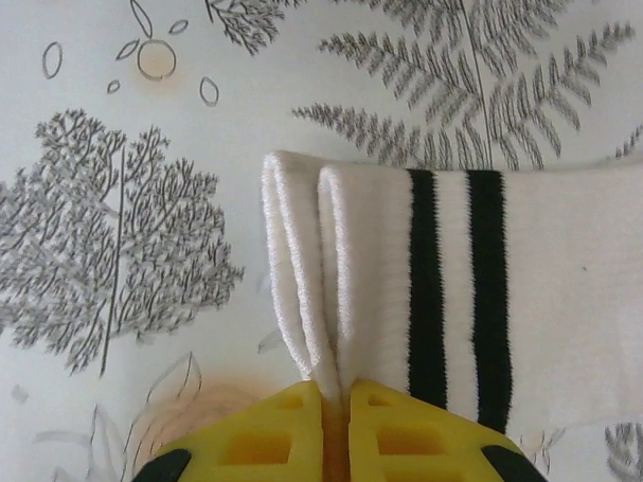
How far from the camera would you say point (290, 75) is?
~104 mm
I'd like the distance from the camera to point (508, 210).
~107 mm
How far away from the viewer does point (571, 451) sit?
~121 mm
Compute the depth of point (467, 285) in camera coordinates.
~105 mm
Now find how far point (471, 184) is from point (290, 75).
~53 mm
